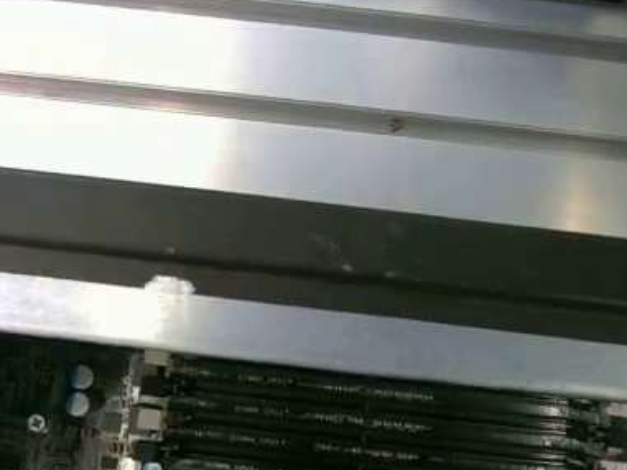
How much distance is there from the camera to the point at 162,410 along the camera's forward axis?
199mm

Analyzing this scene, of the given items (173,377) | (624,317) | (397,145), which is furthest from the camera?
(397,145)

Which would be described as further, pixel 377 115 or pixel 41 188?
pixel 377 115

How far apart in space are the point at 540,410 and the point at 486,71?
0.133 m

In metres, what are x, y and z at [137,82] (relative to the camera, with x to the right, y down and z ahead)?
(-0.068, -0.059, 0.260)

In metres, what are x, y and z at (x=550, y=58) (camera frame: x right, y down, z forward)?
(0.094, -0.069, 0.265)

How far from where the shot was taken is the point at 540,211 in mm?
251

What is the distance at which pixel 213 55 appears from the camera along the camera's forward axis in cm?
26.3

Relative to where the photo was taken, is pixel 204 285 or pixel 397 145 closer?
pixel 204 285

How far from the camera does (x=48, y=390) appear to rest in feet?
0.708

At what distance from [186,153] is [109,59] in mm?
49

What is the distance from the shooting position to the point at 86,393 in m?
0.211

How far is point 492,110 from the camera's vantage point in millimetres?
261

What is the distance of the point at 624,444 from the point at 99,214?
0.188 m

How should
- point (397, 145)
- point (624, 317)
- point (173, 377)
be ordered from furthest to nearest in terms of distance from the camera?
point (397, 145) → point (173, 377) → point (624, 317)

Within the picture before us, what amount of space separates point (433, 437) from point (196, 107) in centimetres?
15.3

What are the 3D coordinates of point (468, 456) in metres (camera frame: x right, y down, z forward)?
(0.052, 0.074, 0.212)

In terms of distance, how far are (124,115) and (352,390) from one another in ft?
0.451

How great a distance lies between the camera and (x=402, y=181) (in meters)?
0.254

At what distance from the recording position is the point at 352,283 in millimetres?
74

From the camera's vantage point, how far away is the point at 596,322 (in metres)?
0.073

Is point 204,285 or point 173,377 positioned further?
point 173,377

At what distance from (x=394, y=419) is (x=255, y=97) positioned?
134 millimetres
